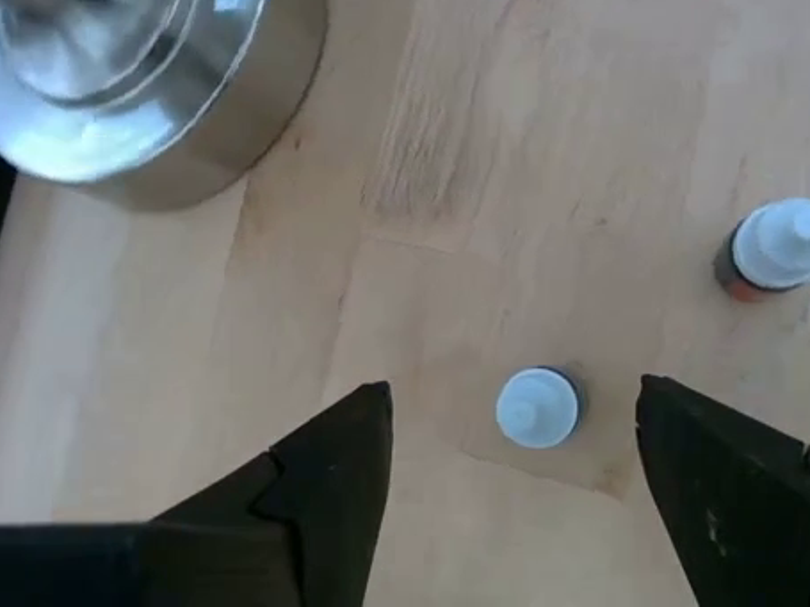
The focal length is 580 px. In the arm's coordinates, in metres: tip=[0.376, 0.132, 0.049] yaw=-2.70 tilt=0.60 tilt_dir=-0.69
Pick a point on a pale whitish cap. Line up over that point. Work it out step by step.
Pale whitish cap: at (533, 408)
Where the gripper would land: (525, 394)
Offset right in the picture ≈ 0.001 m
Offset up in the picture ≈ -0.003 m
Picture right, in the arm's axes = (cos(yaw), sin(yaw)) = (cos(-2.70), sin(-2.70)) = (-0.904, -0.427)
Picture up, in the arm's axes = (-sin(yaw), cos(yaw)) = (0.427, -0.904)
Move = offset right · picture right + offset up · picture up = 0.001 · (-0.904, -0.427) + (-0.003) · (0.427, -0.904) = (-0.002, 0.002) m
New position = tip + move = (0.376, 0.132) + (-0.002, 0.002) = (0.374, 0.134) m
Length of the move = √((-0.002)² + 0.002²) = 0.003 m
Lined up before the move (within 0.02 m)? 0.003 < 0.02, so yes
